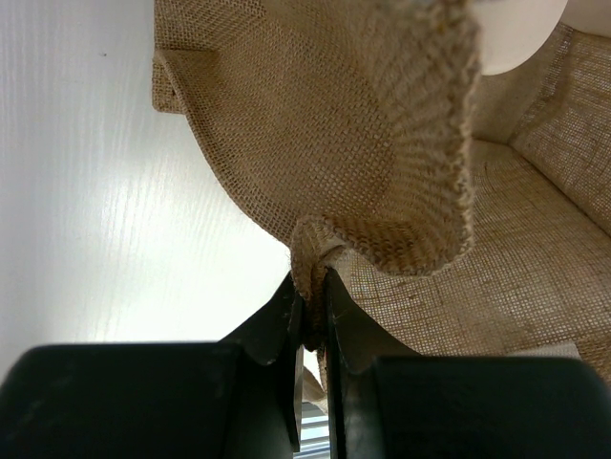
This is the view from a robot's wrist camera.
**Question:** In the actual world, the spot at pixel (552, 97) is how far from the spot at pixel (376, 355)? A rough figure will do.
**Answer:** Measured point to point, the spot at pixel (552, 97) and the spot at pixel (376, 355) are 34 centimetres apart.

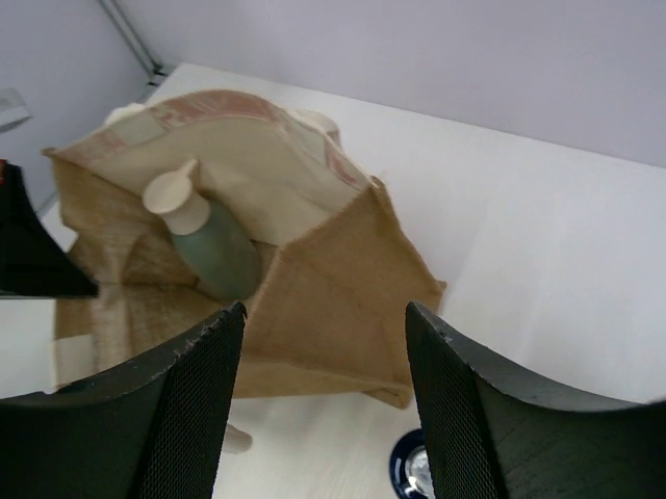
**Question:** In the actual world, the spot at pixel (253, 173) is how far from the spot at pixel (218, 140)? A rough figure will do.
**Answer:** Measured point to point, the spot at pixel (253, 173) and the spot at pixel (218, 140) are 5 centimetres apart.

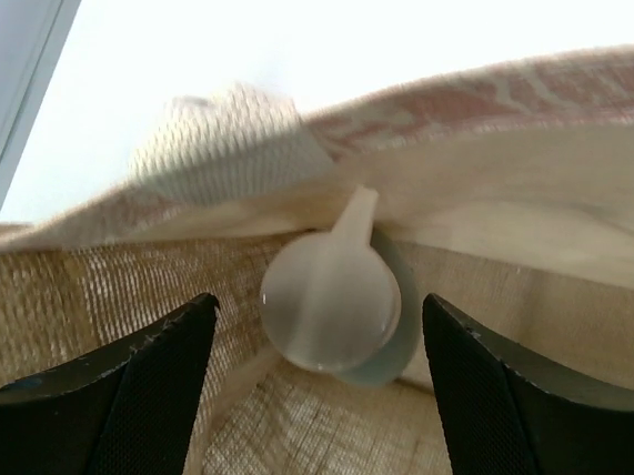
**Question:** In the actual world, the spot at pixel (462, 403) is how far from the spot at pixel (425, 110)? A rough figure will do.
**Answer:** Measured point to point, the spot at pixel (462, 403) and the spot at pixel (425, 110) are 7 centimetres apart.

